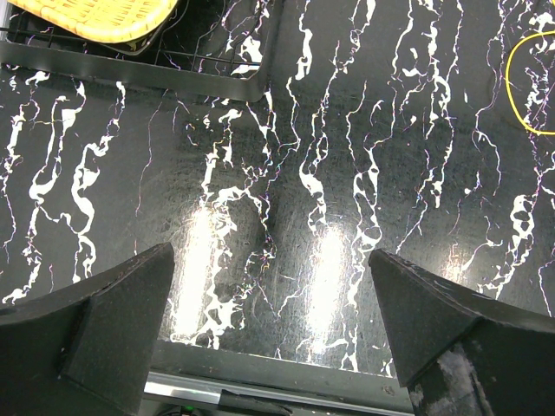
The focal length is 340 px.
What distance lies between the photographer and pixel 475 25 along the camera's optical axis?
343 millimetres

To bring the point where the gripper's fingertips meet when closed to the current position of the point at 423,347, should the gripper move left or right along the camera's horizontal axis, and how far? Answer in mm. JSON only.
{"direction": "right", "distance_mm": 45}

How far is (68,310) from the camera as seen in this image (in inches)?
2.83

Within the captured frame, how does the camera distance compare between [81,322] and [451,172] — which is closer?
[81,322]

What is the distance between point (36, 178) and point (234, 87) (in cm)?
21.3

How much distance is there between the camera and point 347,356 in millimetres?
330

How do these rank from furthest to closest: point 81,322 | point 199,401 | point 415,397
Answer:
point 199,401 → point 415,397 → point 81,322

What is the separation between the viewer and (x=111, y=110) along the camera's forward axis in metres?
0.33

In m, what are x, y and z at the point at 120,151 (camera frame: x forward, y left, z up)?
(0.326, 0.153, 0.058)

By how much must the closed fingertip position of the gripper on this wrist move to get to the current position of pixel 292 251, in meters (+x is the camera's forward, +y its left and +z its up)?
(0.181, -0.015, -0.020)

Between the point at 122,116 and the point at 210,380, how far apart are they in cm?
27.5

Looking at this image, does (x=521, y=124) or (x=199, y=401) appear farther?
(x=521, y=124)

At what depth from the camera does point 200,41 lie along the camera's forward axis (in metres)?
0.33

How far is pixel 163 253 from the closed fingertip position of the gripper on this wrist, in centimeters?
4.7

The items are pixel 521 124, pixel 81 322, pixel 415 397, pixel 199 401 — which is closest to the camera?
pixel 81 322

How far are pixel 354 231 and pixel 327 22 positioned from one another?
21.2 centimetres

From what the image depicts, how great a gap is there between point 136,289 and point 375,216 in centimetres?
27.0

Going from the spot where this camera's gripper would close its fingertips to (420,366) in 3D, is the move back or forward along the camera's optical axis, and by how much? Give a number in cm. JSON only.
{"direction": "back", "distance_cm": 4.6}

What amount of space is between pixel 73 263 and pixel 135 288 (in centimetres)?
26.7

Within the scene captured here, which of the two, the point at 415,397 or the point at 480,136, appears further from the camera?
the point at 480,136

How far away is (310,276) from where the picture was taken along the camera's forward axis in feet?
1.08

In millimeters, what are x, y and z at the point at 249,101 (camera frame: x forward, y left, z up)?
(333, 29, 108)

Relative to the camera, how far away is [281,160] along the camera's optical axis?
332 mm

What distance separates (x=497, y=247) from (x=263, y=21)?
12.87 inches

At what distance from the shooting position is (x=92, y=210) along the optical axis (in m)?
0.32

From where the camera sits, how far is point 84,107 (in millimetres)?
326

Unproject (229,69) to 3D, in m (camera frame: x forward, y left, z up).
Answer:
(0.330, 0.048, 0.139)
